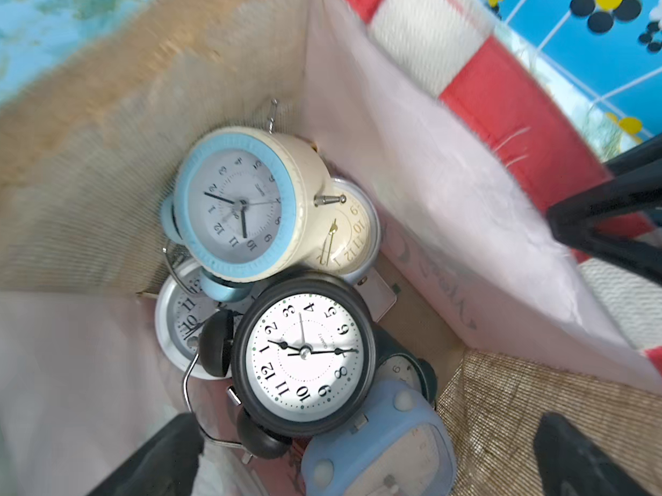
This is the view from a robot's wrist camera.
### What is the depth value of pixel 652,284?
Around 12.5 cm.

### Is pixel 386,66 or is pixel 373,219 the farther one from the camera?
Pixel 373,219.

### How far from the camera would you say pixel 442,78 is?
Around 12.9 cm.

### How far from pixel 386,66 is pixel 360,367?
Around 15.6 cm.

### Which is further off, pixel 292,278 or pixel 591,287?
Pixel 292,278.

